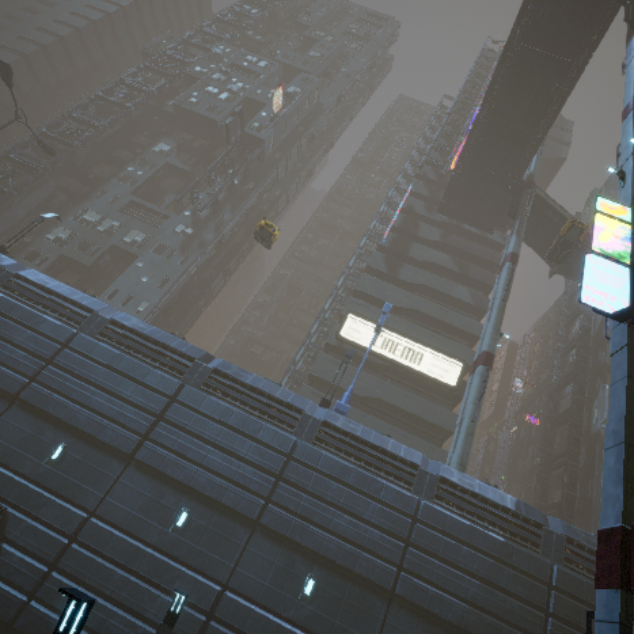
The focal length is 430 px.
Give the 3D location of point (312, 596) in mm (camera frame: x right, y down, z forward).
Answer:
(-16, 10568, 17952)

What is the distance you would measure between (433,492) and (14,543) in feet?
54.3

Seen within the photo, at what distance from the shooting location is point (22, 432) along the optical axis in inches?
805

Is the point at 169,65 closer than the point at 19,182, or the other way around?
the point at 19,182

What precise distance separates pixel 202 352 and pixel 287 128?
37.9m

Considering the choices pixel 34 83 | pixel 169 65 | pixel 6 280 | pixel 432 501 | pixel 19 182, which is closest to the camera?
pixel 432 501

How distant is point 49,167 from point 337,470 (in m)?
42.4

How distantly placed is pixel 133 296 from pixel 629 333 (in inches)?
1510

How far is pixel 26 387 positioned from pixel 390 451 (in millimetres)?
16686

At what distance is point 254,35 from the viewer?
211 ft

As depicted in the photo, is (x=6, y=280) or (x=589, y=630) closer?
(x=589, y=630)

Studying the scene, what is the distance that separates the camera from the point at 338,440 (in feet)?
70.0

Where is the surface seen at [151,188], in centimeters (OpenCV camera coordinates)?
(-1810, -1456, 4900)

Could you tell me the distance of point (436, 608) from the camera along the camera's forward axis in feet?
58.0

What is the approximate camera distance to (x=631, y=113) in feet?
53.7

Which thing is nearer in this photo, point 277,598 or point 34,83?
point 277,598

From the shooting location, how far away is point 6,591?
17.6 meters

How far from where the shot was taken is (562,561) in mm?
18980

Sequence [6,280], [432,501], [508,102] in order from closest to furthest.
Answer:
[432,501], [6,280], [508,102]

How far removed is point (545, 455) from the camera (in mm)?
38017

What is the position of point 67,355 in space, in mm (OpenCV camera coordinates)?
(-11580, 1612, 22031)

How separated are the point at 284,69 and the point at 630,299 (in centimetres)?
6170

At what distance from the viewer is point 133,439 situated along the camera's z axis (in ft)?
66.6
